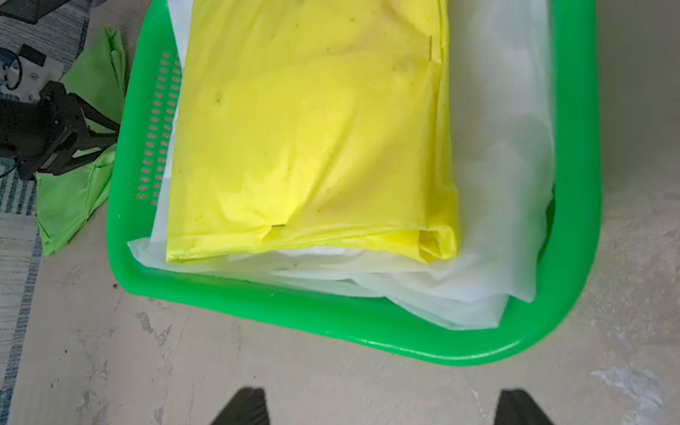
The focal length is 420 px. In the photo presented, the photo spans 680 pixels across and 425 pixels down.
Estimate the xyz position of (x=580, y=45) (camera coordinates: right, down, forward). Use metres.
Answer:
(0.098, -0.064, 0.158)

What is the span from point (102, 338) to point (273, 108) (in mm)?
450

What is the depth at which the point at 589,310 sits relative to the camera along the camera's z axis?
0.229 m

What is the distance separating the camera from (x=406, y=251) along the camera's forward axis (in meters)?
0.192

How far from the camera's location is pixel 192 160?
0.957 feet

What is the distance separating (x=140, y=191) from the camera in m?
0.384

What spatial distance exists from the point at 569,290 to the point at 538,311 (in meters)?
0.014

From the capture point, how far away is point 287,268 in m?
0.257

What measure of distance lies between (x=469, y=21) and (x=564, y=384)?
194 millimetres

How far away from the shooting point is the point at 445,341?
0.593ft

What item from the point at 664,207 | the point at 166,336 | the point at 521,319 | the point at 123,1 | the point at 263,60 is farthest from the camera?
the point at 123,1

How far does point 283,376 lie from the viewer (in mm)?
369

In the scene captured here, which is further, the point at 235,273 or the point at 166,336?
the point at 166,336

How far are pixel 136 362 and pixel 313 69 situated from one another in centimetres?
41.8

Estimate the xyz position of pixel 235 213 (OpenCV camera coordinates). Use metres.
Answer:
(-0.062, -0.001, 0.264)

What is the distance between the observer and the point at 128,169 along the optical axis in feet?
1.263

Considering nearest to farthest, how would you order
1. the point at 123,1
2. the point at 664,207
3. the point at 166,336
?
the point at 664,207 < the point at 166,336 < the point at 123,1

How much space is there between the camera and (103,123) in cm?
52.2

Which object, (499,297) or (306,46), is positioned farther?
(306,46)

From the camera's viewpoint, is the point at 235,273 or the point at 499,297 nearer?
the point at 499,297

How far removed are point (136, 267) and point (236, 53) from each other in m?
0.182

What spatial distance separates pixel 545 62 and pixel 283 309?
0.179 metres

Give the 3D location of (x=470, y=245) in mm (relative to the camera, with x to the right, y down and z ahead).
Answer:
(58, 13, 181)
